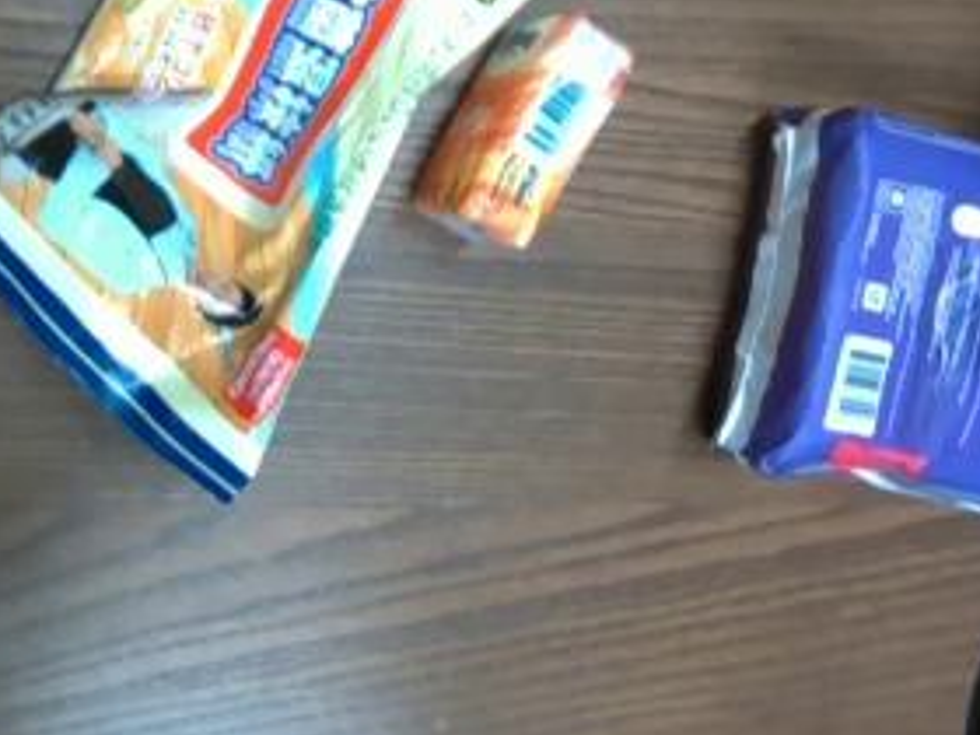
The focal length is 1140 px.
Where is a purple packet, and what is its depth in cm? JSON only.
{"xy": [932, 271], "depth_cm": 38.7}
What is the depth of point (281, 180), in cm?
34.7
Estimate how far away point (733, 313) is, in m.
0.431
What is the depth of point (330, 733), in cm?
40.7
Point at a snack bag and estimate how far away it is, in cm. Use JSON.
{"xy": [148, 201], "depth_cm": 33.3}
